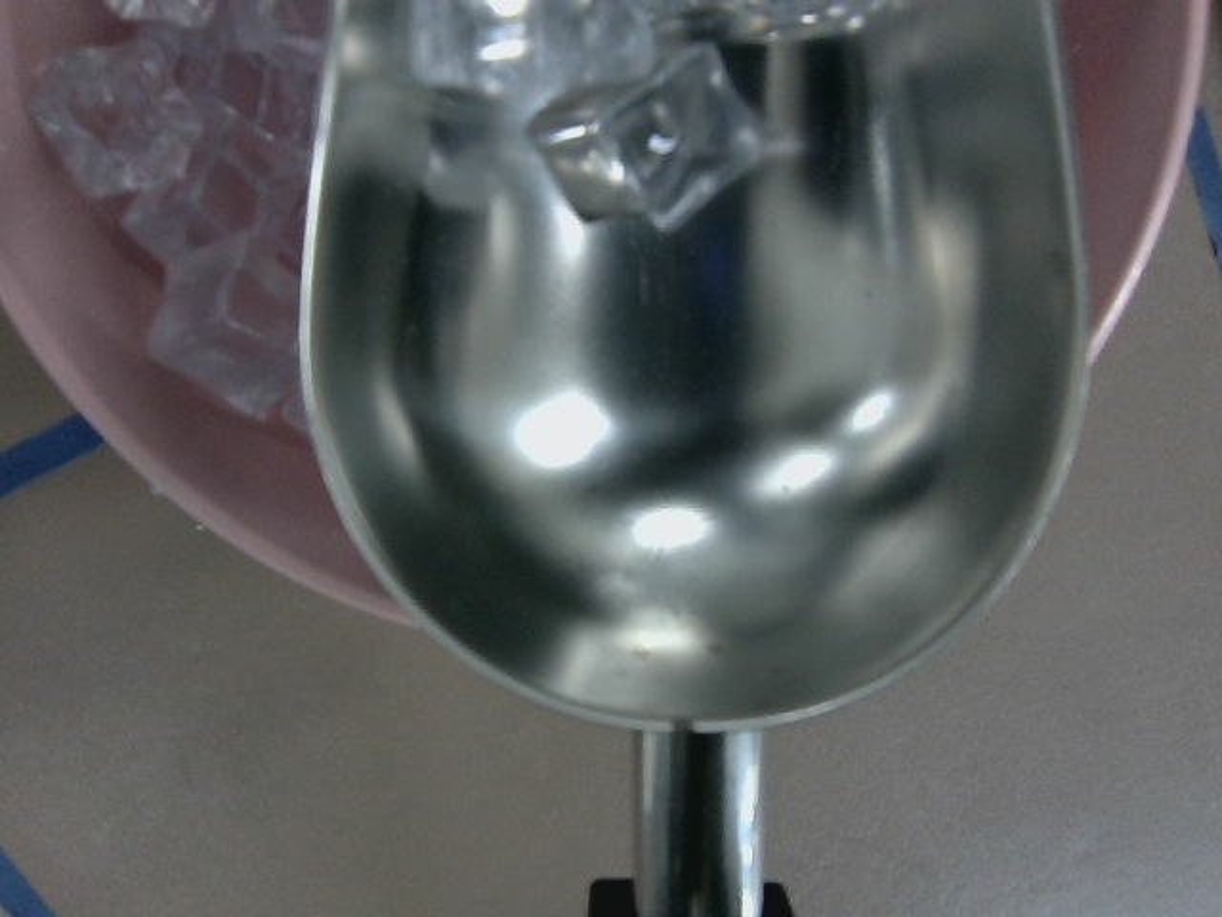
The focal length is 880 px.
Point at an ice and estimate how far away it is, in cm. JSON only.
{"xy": [652, 148], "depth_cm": 13.9}
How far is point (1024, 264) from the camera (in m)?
0.131
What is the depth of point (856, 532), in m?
0.134
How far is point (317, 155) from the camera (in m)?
0.126
